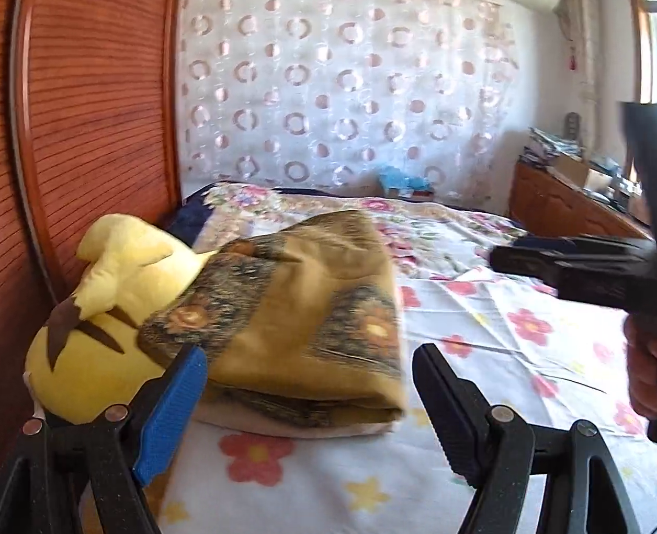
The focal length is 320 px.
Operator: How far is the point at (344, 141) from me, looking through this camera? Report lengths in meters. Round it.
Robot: About 1.90 meters
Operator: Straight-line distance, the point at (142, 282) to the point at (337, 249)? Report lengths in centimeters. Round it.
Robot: About 29 centimeters
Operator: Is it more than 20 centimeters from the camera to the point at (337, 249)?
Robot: Yes
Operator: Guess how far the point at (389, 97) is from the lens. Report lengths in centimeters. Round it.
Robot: About 176 centimeters
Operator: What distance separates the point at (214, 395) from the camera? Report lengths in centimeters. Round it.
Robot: About 21 centimeters
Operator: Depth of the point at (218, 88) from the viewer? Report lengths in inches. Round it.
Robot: About 66 inches
